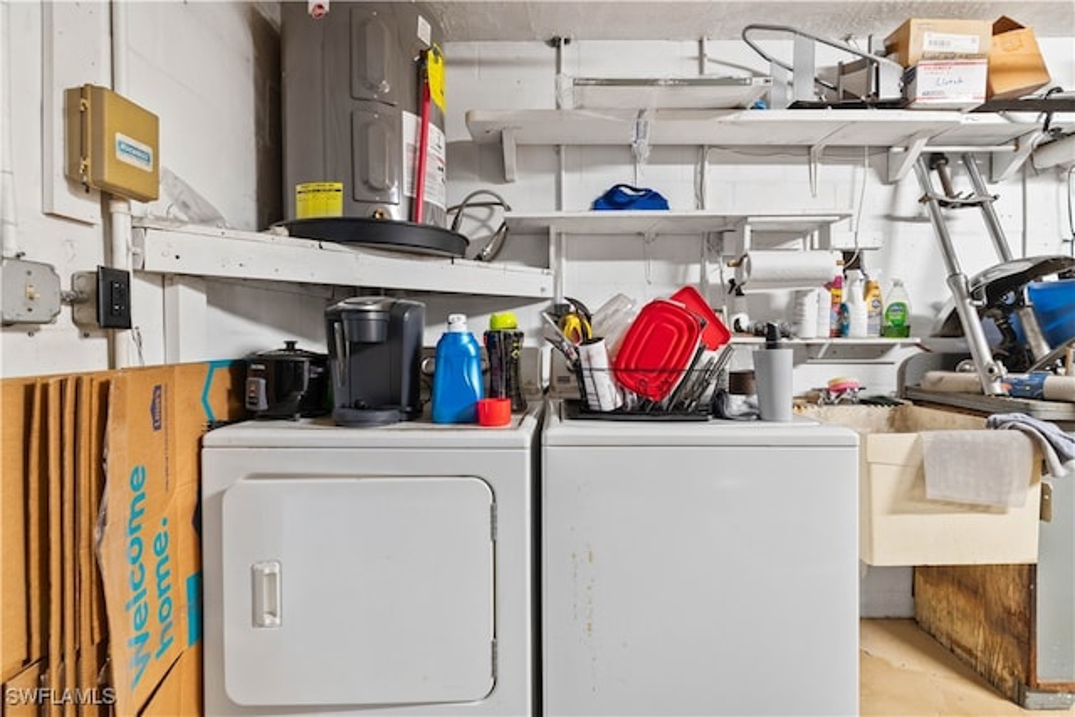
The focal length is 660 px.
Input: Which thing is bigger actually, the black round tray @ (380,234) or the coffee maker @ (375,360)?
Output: the black round tray
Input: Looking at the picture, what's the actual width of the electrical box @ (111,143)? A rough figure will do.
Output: 0.2 m
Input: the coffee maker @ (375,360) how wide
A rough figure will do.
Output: 0.2 m
